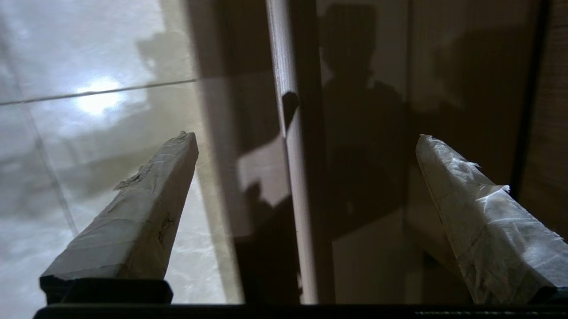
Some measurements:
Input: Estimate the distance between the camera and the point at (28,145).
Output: ~0.449m
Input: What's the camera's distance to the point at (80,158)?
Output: ~0.474m
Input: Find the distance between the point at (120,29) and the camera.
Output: ~0.436m
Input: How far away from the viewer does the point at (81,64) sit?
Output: ~0.436m
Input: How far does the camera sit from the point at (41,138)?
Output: ~0.451m
